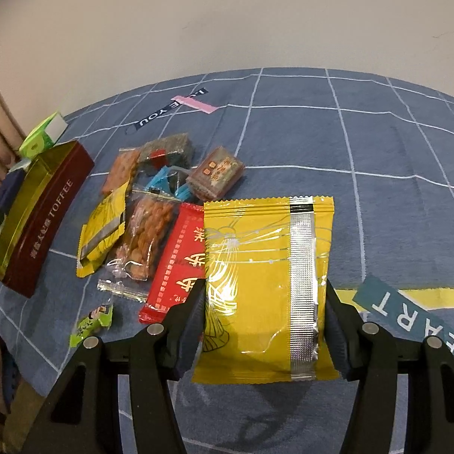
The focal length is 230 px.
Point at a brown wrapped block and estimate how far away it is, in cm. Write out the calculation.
Position in the image: (217, 172)
Opposite edges: (196, 197), (232, 155)
Apparent span = sqrt((232 - 196)^2 + (197 - 155)^2) = 55 px
Real span: about 5.1 cm
Distance from the camera = focal length * real span / apparent span = 230 * 5.1 / 55 = 21.3 cm
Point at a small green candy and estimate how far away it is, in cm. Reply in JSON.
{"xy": [93, 322], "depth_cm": 14.0}
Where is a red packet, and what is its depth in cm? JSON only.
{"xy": [175, 266], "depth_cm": 16.5}
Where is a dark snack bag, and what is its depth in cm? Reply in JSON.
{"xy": [168, 150], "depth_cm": 22.6}
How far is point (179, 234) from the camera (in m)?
0.179
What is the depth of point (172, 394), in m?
0.125
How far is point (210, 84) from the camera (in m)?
0.368
